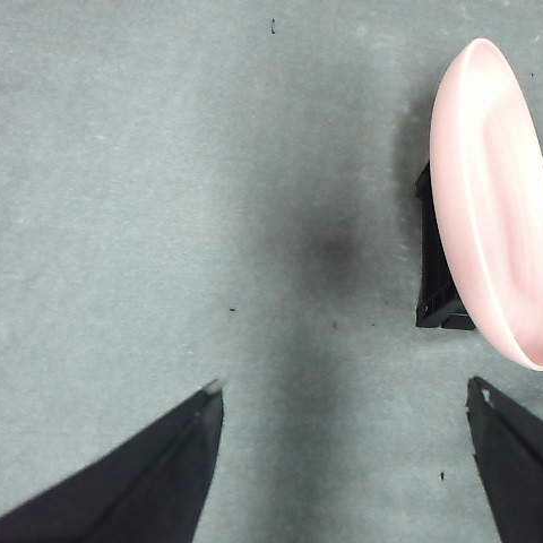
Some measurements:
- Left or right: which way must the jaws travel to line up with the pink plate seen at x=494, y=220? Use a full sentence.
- To grasp the pink plate seen at x=494, y=220, the jaws have to slide right.
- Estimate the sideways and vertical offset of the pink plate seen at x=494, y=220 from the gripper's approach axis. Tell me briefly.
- Move 106 millimeters right and 24 millimeters down.
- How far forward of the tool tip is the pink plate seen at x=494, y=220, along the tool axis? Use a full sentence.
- To be level with the pink plate seen at x=494, y=220, the gripper must still advance 256 millimeters.
